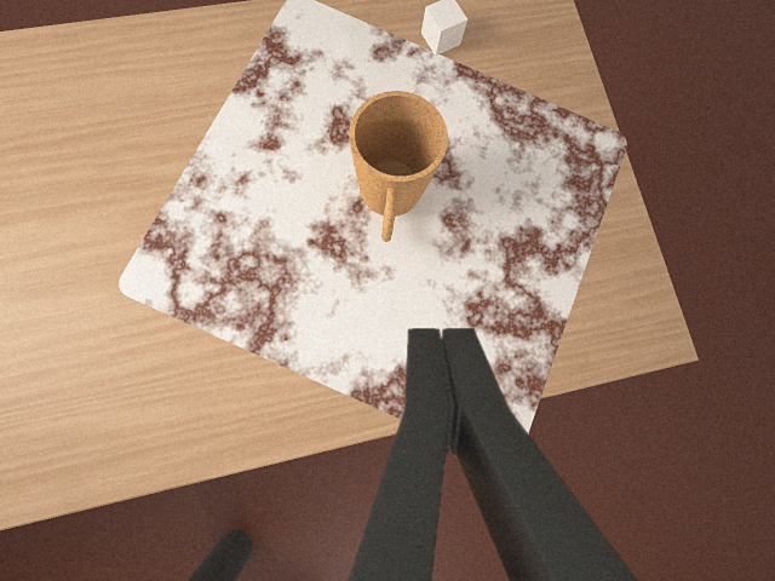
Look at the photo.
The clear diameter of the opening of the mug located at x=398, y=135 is 3.1 inches.
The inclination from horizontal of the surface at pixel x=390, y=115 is 86°.
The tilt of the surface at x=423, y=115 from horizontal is 86°.
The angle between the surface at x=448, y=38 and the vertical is 0°.
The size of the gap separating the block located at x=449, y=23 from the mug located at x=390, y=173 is 5.9 inches.
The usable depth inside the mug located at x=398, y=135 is 4.1 inches.
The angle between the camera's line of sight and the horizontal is 79°.
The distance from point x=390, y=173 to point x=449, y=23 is 7.6 inches.
